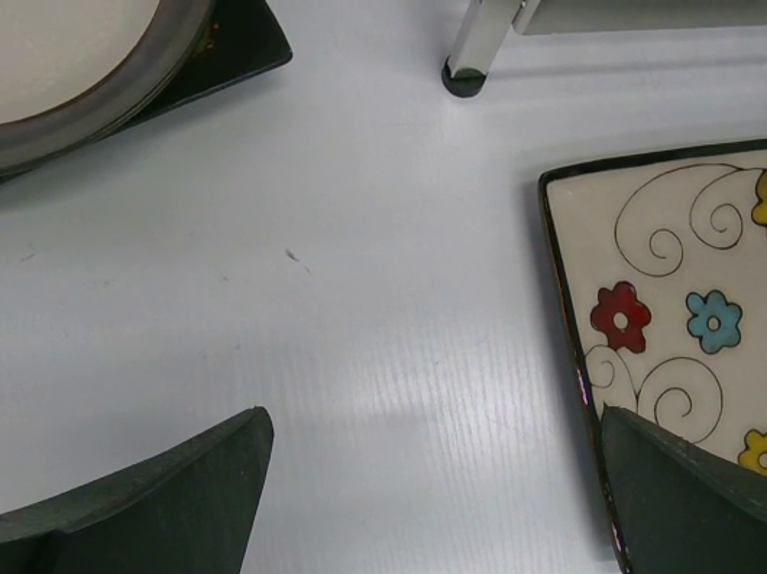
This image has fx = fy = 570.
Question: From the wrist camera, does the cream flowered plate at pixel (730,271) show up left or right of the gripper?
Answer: right

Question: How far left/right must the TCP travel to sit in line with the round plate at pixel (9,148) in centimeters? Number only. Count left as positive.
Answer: 17

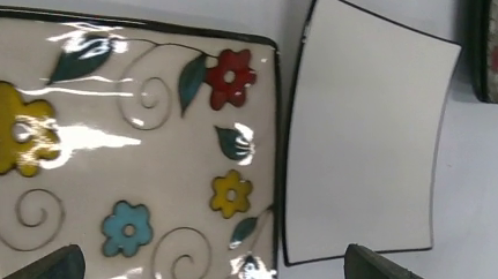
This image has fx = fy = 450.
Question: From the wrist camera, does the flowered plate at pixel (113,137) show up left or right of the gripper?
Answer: left

